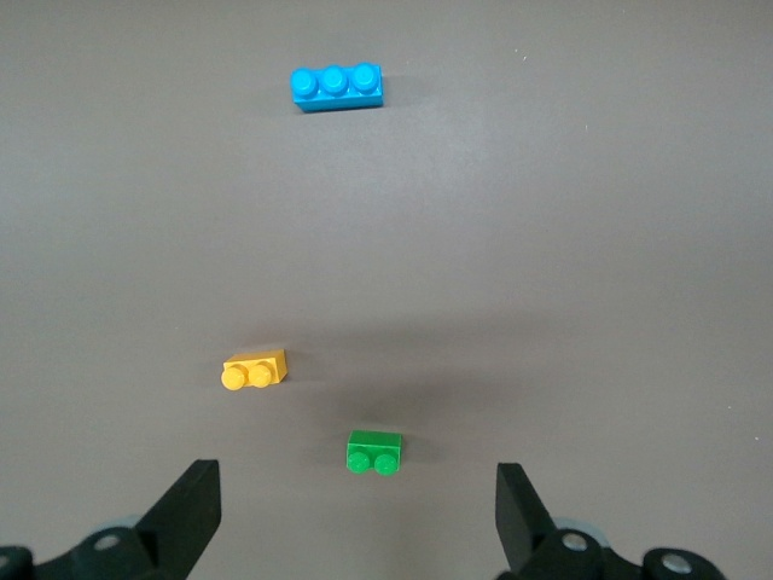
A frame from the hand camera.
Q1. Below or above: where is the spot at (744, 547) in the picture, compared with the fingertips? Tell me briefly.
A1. The spot at (744, 547) appears below the fingertips in the picture.

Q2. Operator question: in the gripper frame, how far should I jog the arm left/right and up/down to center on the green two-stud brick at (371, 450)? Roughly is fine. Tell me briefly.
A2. You'd move 0.01 metres left and 0.15 metres down.

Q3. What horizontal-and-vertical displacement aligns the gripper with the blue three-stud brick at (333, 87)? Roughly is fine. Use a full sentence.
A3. Along its own axes, the gripper should go toward the blue three-stud brick at (333, 87) by 0.05 metres left and 0.25 metres up.

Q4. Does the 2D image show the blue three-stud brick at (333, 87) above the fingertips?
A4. Yes.

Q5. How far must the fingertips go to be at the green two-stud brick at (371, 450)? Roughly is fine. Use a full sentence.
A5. The distance from the fingertips to the green two-stud brick at (371, 450) is 0.40 metres.

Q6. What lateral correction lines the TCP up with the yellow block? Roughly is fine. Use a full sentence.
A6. Seen from the wrist camera, the yellow block is offset from the fingertips by 0.15 metres left.

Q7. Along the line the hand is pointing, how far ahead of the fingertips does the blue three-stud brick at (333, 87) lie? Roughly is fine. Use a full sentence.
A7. Counting only the direction the gripper points, the blue three-stud brick at (333, 87) is ahead of the jaw tips by 0.34 metres.

